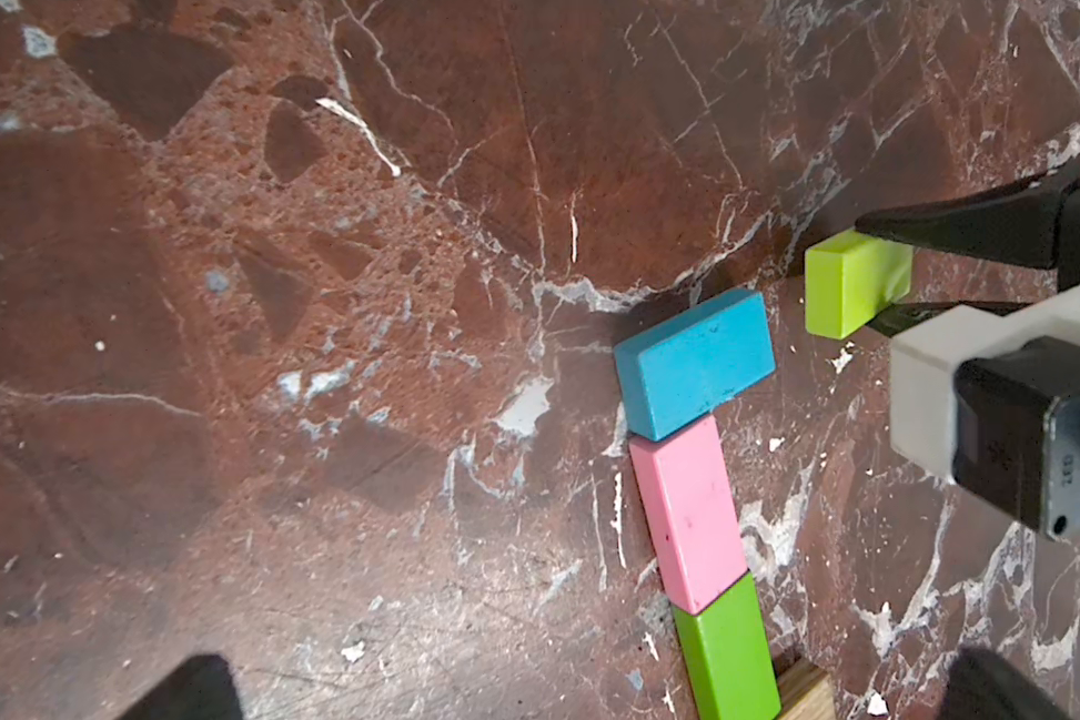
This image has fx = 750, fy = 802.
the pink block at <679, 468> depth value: 0.25 m
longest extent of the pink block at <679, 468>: 0.06 m
